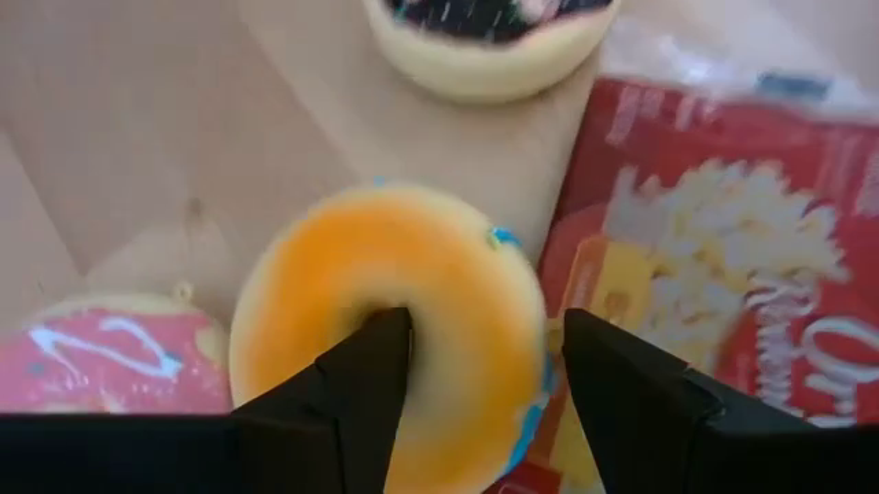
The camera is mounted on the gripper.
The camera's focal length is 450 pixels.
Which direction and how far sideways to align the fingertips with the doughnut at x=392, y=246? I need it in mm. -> Left 22 millimeters
